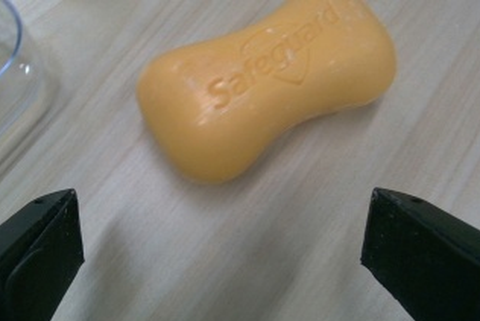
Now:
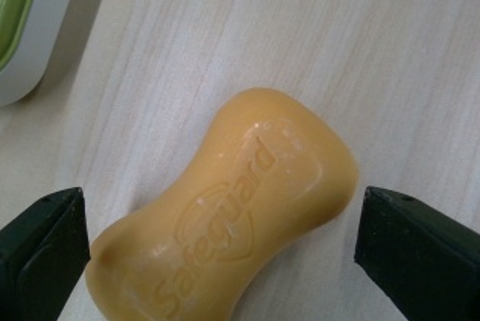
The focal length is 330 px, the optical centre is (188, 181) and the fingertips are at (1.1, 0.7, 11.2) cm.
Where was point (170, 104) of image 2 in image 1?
out of view
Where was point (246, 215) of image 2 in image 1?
[305, 50]
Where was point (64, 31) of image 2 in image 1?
out of view
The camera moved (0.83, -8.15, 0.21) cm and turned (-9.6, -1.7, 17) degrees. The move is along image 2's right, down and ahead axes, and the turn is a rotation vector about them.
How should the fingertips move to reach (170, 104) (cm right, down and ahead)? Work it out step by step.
Match in image 1: out of view, so can't triangulate
Estimated depth ~ 13.0 cm
Right of the camera = (x - centre x) * depth / focal length = (170 - 188) * 13.0 / 330 = -0.7 cm
Down from the camera = (y - centre y) * depth / focal length = (104 - 181) * 13.0 / 330 = -3.0 cm
From the fingertips = (right, down, depth) - fingertips = (-0.7, -3.0, 13.0) - (1.1, 0.7, 11.2) = (-1.8, -3.7, 1.8) cm
Between the fingers? no
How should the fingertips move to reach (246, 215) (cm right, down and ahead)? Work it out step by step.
Match in image 1: (305, 50)
Lens distortion: small
With the camera's turn undone = (305, 50) rotated by (9.6, 1.7, -17) degrees = (271, -55)
Disparity in y = -55 - 215 = -270 px
Pixels from centre = -55 - 181 = -236 px
Depth = (focal length * move down - pixels from centre * move ahead) / disparity = (330 * (-8.15) - (-236) * 0.21) / (-270) = (-2689.5 - (-49.56)) / (-270) = -2639.94 / (-270) = 9.8 cm
Right of the camera = (x - centre x) * depth / focal length = (246 - 188) * 9.8 / 330 = 1.7 cm
Down from the camera = (y - centre y) * depth / focal length = (215 - 181) * 9.8 / 330 = 1.0 cm
From the fingertips = (right, down, depth) - fingertips = (1.7, 1.0, 9.8) - (1.1, 0.7, 11.2) = (0.6, 0.3, -1.4) cm
Between the fingers? yes
